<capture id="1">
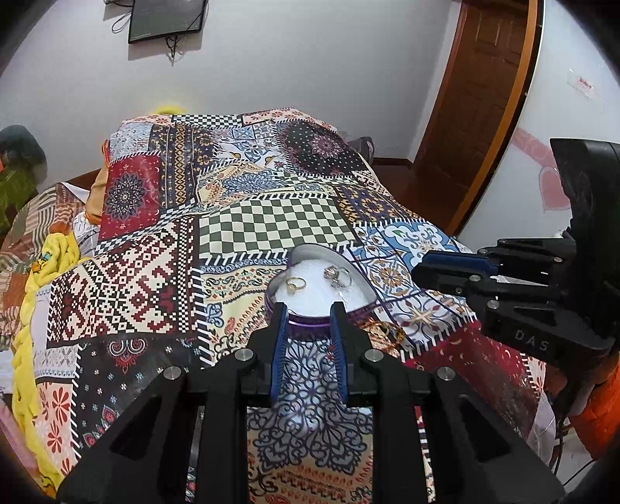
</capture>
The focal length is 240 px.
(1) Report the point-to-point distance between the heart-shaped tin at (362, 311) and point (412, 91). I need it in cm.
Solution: approximately 210.4 cm
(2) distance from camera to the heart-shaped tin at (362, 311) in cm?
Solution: approximately 20.1 cm
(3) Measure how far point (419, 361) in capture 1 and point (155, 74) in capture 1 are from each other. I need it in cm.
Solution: approximately 152.4 cm
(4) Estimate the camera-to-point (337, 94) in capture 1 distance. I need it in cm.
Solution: approximately 137.8 cm
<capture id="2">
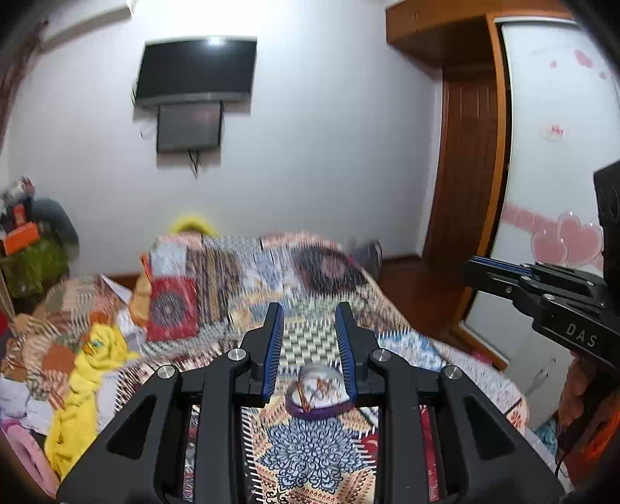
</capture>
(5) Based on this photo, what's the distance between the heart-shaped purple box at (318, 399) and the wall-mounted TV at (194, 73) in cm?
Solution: approximately 157.7 cm
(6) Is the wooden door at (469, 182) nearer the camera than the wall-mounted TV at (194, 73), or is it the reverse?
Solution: the wall-mounted TV
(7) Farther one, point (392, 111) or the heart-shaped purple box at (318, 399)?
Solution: point (392, 111)
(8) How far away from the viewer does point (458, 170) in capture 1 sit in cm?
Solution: approximately 160.5 cm
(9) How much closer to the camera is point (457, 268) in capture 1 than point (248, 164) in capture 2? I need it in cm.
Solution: 127.3 cm
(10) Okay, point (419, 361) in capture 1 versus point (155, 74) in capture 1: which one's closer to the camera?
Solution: point (419, 361) in capture 1
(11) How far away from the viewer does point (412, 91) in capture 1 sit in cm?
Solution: approximately 155.1 cm
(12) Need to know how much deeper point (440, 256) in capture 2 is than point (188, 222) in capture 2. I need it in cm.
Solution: approximately 66.4 cm
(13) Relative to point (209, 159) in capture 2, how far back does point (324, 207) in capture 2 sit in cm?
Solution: approximately 45.2 cm
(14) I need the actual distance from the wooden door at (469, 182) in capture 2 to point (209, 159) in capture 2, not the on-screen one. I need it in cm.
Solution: approximately 199.4 cm
